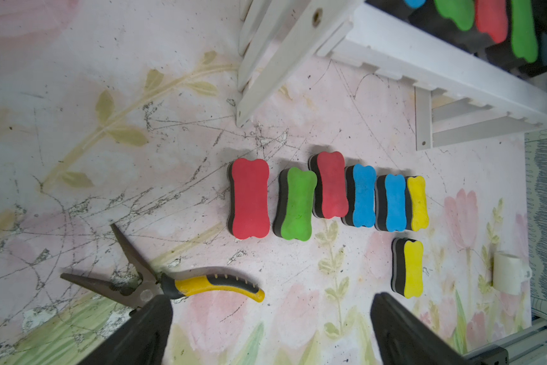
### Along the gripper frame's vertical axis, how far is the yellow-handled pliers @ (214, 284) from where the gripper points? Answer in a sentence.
The TCP, moving up or down in the tool frame to center on the yellow-handled pliers @ (214, 284), needs to go 73 mm down.

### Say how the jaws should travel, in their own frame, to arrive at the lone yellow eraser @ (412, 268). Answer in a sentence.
The fingertips will meet the lone yellow eraser @ (412, 268) after a gripper-frame move of 192 mm right, 138 mm down and 149 mm forward.

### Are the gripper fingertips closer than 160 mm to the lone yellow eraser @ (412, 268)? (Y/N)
N

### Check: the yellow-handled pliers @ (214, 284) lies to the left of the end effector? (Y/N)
Y

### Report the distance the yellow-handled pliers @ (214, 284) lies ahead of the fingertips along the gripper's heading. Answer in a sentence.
The forward offset of the yellow-handled pliers @ (214, 284) from the gripper's fingertips along the gripper's pointing direction is 71 mm.

